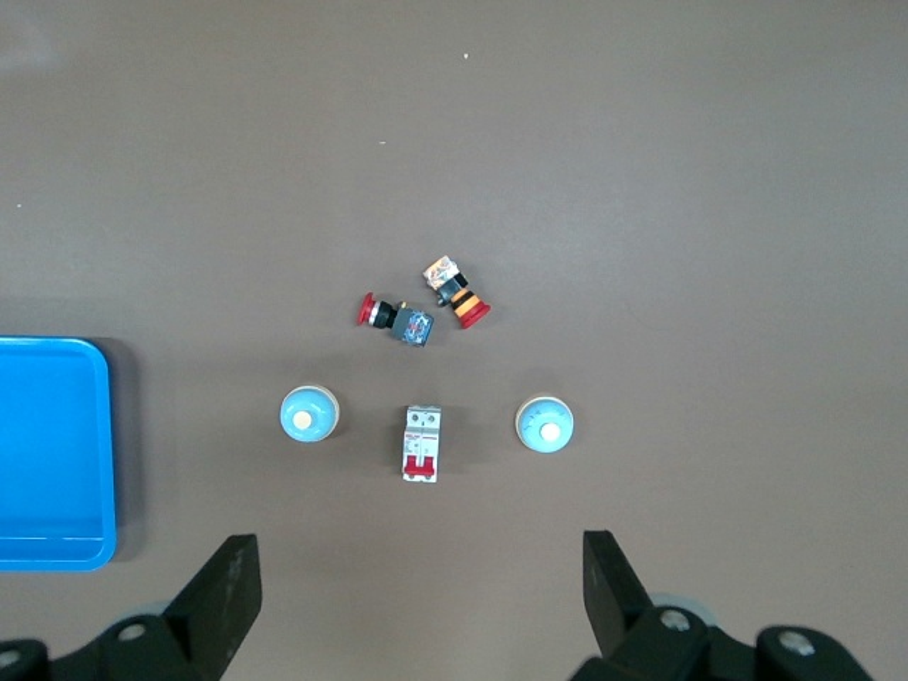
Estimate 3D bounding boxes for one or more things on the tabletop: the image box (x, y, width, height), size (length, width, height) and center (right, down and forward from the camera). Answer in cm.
white circuit breaker: [403, 406, 38, 76], [7.4, 3.3, 7.0], [-3.3, 10.7, 59.3] cm
blue round button: [279, 384, 60, 59], [5.7, 5.6, 4.7], [-15.5, 7.7, 60.1] cm
blue round button: [515, 396, 58, 58], [6.0, 5.6, 4.1], [9.9, 9.0, 60.5] cm

